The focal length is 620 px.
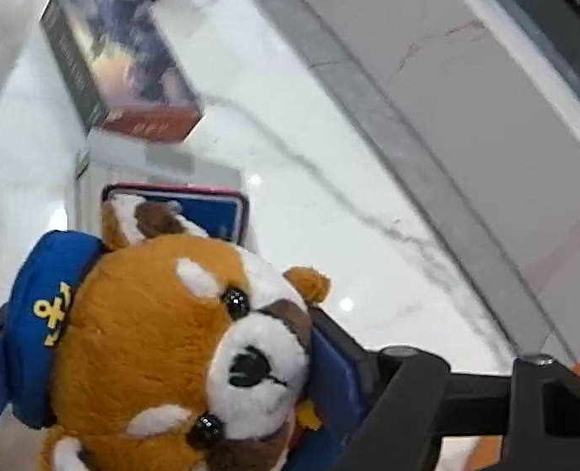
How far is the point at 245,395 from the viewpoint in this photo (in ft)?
0.36

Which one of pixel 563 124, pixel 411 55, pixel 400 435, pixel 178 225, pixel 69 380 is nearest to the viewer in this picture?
pixel 400 435

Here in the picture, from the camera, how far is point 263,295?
0.12 meters

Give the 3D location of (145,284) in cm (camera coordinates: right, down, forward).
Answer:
(-2.6, 0.9, 11.2)

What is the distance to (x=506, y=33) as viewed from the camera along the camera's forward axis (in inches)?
52.24

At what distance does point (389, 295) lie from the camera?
0.36 metres

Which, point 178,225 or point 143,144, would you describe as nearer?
point 178,225

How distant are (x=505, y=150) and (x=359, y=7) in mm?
479

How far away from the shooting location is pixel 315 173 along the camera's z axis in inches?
14.97

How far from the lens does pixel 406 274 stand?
1.250 feet

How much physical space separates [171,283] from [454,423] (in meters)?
0.06

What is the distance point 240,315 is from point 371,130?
4.124 ft

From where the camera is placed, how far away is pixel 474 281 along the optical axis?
1.26 m

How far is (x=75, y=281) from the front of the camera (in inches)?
4.52

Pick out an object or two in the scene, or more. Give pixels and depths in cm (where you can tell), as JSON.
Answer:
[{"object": "blue cap", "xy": [52, 326], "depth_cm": 10.7}, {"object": "pink-cased phone", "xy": [177, 206]}]

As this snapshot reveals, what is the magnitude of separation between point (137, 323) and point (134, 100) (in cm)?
19.7

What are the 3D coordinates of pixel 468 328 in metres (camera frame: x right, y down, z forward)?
(0.115, 0.061, 0.390)

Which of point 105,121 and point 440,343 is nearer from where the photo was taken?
point 105,121
